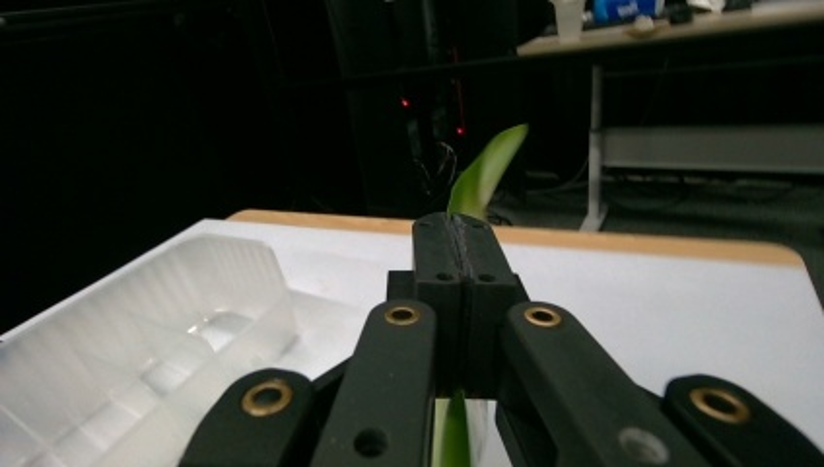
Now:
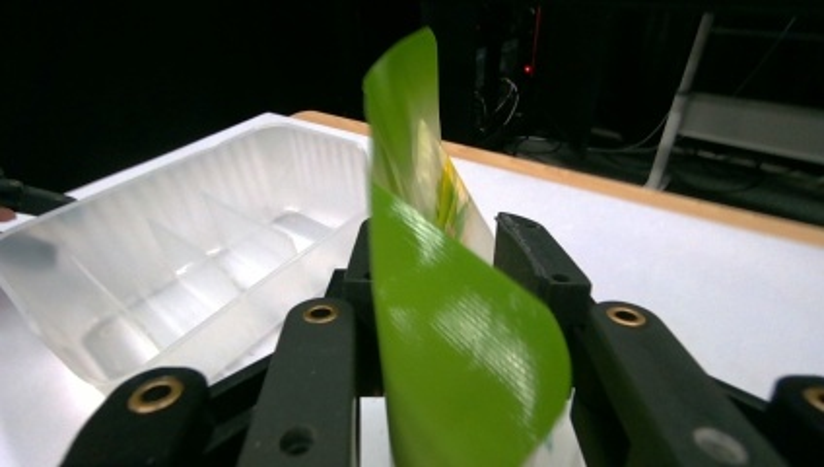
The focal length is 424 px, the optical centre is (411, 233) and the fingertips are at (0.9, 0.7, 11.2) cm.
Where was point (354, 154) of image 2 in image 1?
[264, 252]
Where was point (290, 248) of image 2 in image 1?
[209, 348]
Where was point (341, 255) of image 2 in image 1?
[265, 341]
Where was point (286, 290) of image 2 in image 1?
[207, 387]
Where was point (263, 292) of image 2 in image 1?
[186, 393]
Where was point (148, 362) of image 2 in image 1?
out of view
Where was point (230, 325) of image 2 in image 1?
[154, 430]
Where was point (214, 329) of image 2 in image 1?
[138, 437]
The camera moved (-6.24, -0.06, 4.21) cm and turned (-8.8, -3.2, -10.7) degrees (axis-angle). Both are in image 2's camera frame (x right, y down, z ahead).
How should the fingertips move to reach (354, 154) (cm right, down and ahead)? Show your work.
Same point in image 1: (264, 252)
Lens distortion: small
With the camera's turn undone = (264, 252) rotated by (8.8, 3.2, 10.7) degrees = (294, 162)
Disparity in x = 294 − 354 = -60 px
Pixels from centre = 294 − 411 = -117 px
Depth = (focal length × move right − pixels from centre × move ahead) / disparity = (424 × (-6.24) − (-117) × 4.21) / (-60) = (-2645.76 − (-492.57)) / (-60) = -2153.19 / (-60) = 35.9 cm
Right of the camera = (x − centre x) × depth / focal length = (354 − 411) × 35.9 / 424 = -4.8 cm
Down from the camera = (y − centre y) × depth / focal length = (154 − 233) × 35.9 / 424 = -6.7 cm
Offset = (right, down, depth) − fingertips = (-4.8, -6.7, 35.9) − (0.9, 0.7, 11.2) = (-5.7, -7.4, 24.7) cm
If I closed now, would that point be between the fingertips? no
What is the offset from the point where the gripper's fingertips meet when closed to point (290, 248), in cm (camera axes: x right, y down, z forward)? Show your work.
Same point in image 1: (209, 348)
Lens distortion: small
With the camera's turn undone = (209, 348) rotated by (8.8, 3.2, 10.7) degrees = (230, 244)
Disparity in x = 230 − 290 = -60 px
Pixels from centre = 230 − 411 = -181 px
Depth = (focal length × move right − pixels from centre × move ahead) / disparity = (424 × (-6.24) − (-181) × 4.21) / (-60) = (-2645.76 − (-762.01)) / (-60) = -1883.75 / (-60) = 31.4 cm
Right of the camera = (x − centre x) × depth / focal length = (290 − 411) × 31.4 / 424 = -9.0 cm
Down from the camera = (y − centre y) × depth / focal length = (248 − 233) × 31.4 / 424 = 1.1 cm
Offset = (right, down, depth) − fingertips = (-9.0, 1.1, 31.4) − (0.9, 0.7, 11.2) = (-9.9, 0.4, 20.2) cm
If I closed now, would that point be between the fingertips? no
